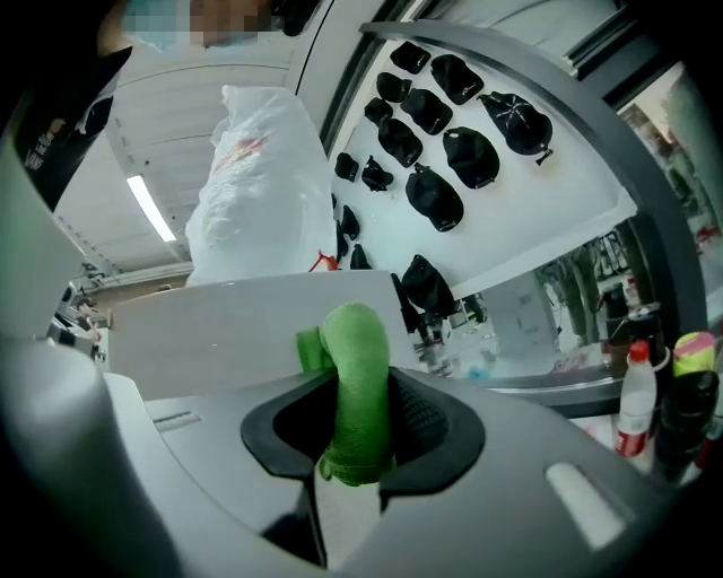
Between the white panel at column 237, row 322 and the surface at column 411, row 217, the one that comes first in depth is the white panel at column 237, row 322.
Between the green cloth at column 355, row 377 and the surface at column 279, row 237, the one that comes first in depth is the green cloth at column 355, row 377.
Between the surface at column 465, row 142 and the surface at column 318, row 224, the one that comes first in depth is the surface at column 318, row 224.
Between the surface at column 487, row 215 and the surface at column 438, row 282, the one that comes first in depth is the surface at column 487, row 215.
